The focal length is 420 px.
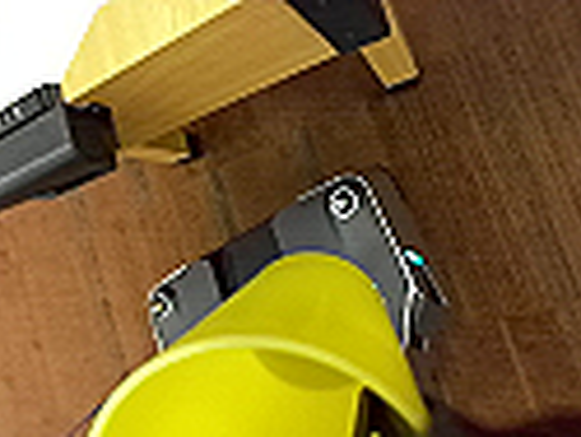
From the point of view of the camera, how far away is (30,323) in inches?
72.79

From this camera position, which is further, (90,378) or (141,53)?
(90,378)

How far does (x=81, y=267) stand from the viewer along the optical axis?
1667 mm

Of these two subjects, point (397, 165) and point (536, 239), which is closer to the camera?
point (536, 239)

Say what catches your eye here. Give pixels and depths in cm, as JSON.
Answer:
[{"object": "wooden table leg", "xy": [392, 58], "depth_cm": 85.9}]

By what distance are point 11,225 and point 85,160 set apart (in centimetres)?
172.9

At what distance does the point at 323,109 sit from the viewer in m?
1.145

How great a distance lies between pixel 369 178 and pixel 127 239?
1019 mm

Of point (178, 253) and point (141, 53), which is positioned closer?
point (141, 53)

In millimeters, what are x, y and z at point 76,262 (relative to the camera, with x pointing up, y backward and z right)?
(-168, -1679, -807)

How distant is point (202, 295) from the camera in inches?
39.31

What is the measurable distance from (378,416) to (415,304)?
676 mm

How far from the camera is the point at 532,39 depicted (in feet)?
2.912

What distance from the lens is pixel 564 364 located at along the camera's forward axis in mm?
884

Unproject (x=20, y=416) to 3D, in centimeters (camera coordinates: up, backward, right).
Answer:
(-84.8, -191.0, -114.6)

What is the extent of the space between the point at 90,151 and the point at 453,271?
0.831 m

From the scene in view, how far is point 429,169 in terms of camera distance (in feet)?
3.278

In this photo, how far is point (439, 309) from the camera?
77.7cm
